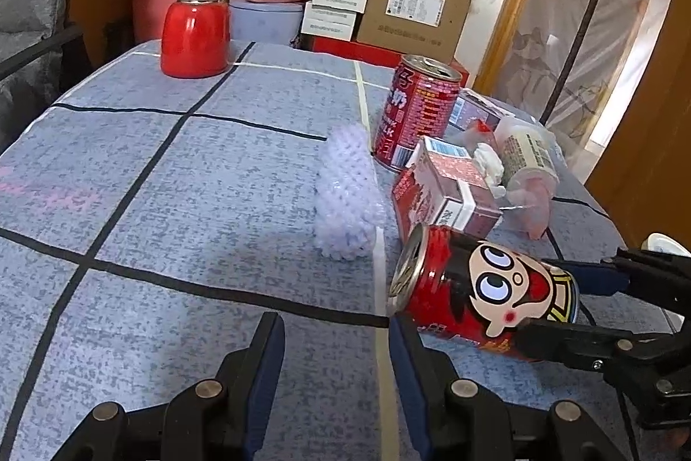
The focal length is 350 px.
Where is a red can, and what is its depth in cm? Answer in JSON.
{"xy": [424, 87], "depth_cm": 22.6}
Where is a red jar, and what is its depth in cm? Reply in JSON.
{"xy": [194, 37], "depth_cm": 31.2}
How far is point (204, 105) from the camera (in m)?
0.290
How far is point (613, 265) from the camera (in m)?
0.157
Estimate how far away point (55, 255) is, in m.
0.145
